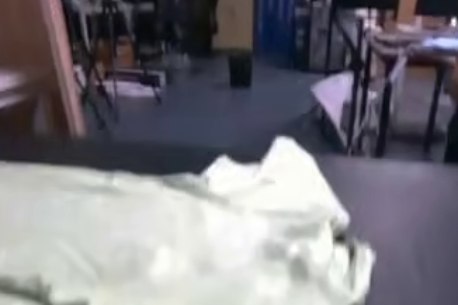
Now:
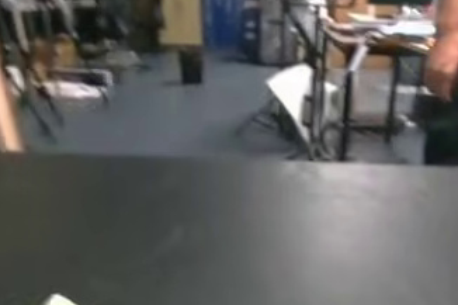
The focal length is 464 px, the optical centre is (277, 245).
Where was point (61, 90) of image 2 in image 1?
[118, 89]
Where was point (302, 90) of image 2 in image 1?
[343, 97]
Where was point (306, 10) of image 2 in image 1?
[352, 21]
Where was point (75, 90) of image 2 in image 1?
[131, 89]
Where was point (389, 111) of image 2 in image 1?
[430, 121]
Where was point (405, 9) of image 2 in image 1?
[453, 21]
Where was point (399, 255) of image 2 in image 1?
[385, 225]
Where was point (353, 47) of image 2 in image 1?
[394, 58]
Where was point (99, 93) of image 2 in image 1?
[152, 93]
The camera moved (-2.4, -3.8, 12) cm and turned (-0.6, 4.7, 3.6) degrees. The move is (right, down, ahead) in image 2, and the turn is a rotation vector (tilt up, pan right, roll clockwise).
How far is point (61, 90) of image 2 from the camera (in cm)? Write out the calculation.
In image 1: (118, 89)
Lens distortion: small
Corrected for the turn = (118, 89) rotated by (0.6, -4.7, -3.6) degrees = (63, 90)
Shift in x = 63 - 61 = 2 px, too small to triangulate
Depth ~ 431.1 cm
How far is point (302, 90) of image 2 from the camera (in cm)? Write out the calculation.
In image 1: (343, 97)
Lens distortion: small
Corrected for the turn = (343, 97) rotated by (0.6, -4.7, -3.6) degrees = (295, 90)
Shift in x = 295 - 302 = -7 px, too small to triangulate
Depth ~ 319.9 cm
